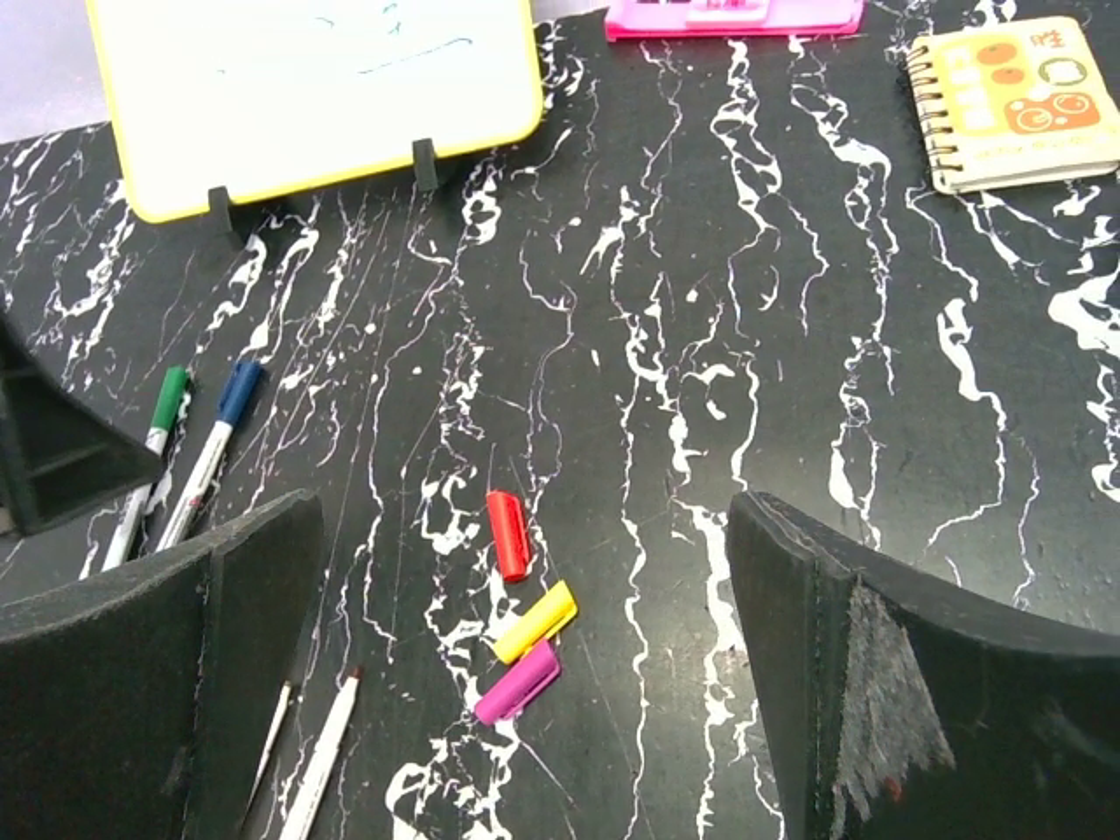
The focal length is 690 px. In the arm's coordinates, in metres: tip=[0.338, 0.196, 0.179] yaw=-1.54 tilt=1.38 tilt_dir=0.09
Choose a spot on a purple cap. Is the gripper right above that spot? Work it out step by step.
Purple cap: pixel (538, 665)
Where the gripper would land: (656, 642)
Error right in the picture ≈ -0.048 m
Error up in the picture ≈ -0.009 m
Picture right, in the arm's axes = (cos(yaw), sin(yaw)) = (cos(-1.54), sin(-1.54)) = (0.031, -1.000)
Picture up, in the arm's axes = (-sin(yaw), cos(yaw)) = (1.000, 0.031)
Move = error right · picture right + error up · picture up = -0.048 · (0.031, -1.000) + (-0.009) · (1.000, 0.031) = (-0.010, 0.048) m
New position = tip + move = (0.338, 0.196) + (-0.010, 0.048) = (0.328, 0.244) m
Length of the move = √((-0.010)² + 0.048²) = 0.049 m
Lined up (within 0.02 m)? 0.049 ≥ 0.02, so no
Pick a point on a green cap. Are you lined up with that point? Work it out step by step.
Green cap: pixel (177, 377)
Where the gripper would land: (656, 642)
Error right in the picture ≈ -0.281 m
Error up in the picture ≈ 0.174 m
Picture right, in the arm's axes = (cos(yaw), sin(yaw)) = (cos(-1.54), sin(-1.54)) = (0.031, -1.000)
Picture up, in the arm's axes = (-sin(yaw), cos(yaw)) = (1.000, 0.031)
Move = error right · picture right + error up · picture up = -0.281 · (0.031, -1.000) + 0.174 · (1.000, 0.031) = (0.165, 0.286) m
New position = tip + move = (0.338, 0.196) + (0.165, 0.286) = (0.503, 0.482) m
Length of the move = √(0.165² + 0.286²) = 0.330 m
Lined up (within 0.02 m)? 0.330 ≥ 0.02, so no
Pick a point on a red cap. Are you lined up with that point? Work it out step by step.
Red cap: pixel (508, 520)
Where the gripper would land: (656, 642)
Error right in the picture ≈ -0.062 m
Error up in the picture ≈ 0.057 m
Picture right, in the arm's axes = (cos(yaw), sin(yaw)) = (cos(-1.54), sin(-1.54)) = (0.031, -1.000)
Picture up, in the arm's axes = (-sin(yaw), cos(yaw)) = (1.000, 0.031)
Move = error right · picture right + error up · picture up = -0.062 · (0.031, -1.000) + 0.057 · (1.000, 0.031) = (0.055, 0.064) m
New position = tip + move = (0.338, 0.196) + (0.055, 0.064) = (0.393, 0.260) m
Length of the move = √(0.055² + 0.064²) = 0.084 m
Lined up (within 0.02 m)? 0.084 ≥ 0.02, so no
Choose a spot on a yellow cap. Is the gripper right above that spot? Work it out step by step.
Yellow cap: pixel (553, 611)
Where the gripper would land: (656, 642)
Error right in the picture ≈ -0.041 m
Error up in the picture ≈ 0.014 m
Picture right, in the arm's axes = (cos(yaw), sin(yaw)) = (cos(-1.54), sin(-1.54)) = (0.031, -1.000)
Picture up, in the arm's axes = (-sin(yaw), cos(yaw)) = (1.000, 0.031)
Move = error right · picture right + error up · picture up = -0.041 · (0.031, -1.000) + 0.014 · (1.000, 0.031) = (0.013, 0.041) m
New position = tip + move = (0.338, 0.196) + (0.013, 0.041) = (0.351, 0.237) m
Length of the move = √(0.013² + 0.041²) = 0.043 m
Lined up (within 0.02 m)? 0.043 ≥ 0.02, so no
